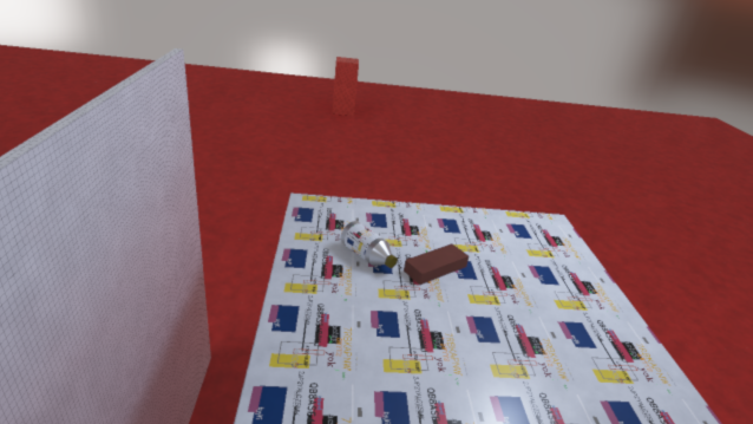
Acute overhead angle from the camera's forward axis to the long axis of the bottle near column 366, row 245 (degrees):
47
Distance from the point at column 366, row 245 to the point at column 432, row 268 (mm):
165
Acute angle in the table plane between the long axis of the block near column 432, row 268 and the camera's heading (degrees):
50
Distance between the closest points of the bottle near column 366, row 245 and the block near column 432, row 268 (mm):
20
